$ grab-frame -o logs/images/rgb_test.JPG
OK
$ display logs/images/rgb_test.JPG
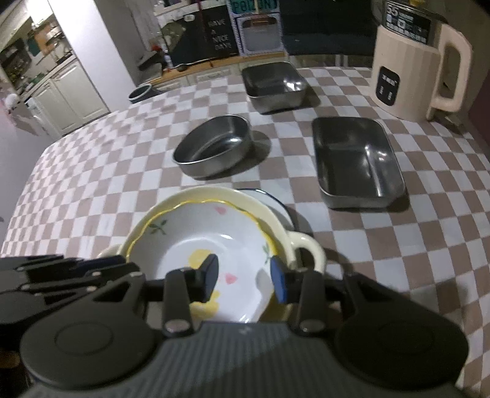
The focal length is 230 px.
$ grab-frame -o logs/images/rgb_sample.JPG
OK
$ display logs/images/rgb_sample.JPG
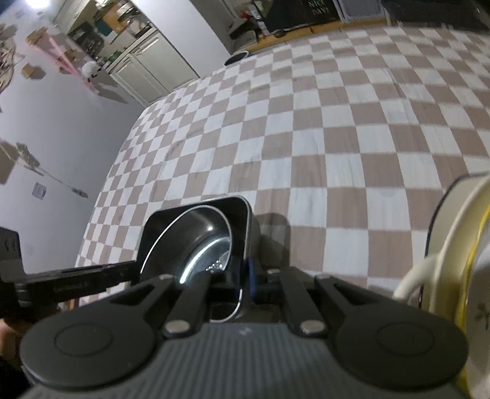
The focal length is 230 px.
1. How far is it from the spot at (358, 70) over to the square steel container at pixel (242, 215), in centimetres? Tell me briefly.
Somewhere around 27.6 cm.
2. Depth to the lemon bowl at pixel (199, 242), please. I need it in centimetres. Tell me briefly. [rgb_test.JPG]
Close to 23.7 cm.
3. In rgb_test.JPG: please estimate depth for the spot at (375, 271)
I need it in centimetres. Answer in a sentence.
I'd say 21.5 cm.
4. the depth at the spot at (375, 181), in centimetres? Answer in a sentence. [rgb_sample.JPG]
I'd estimate 18.8 cm.
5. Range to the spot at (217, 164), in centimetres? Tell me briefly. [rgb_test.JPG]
About 30.1 cm from the camera.
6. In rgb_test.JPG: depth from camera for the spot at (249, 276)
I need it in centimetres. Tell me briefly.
Roughly 21.0 cm.
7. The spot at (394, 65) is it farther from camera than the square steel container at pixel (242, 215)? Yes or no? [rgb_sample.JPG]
yes
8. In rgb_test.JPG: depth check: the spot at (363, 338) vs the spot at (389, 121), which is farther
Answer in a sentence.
The spot at (389, 121) sits farther back.
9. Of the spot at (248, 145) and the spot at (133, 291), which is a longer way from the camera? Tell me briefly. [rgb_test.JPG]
Looks like the spot at (248, 145).
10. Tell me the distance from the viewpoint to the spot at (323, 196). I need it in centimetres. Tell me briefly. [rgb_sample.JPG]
21.0 cm from the camera.
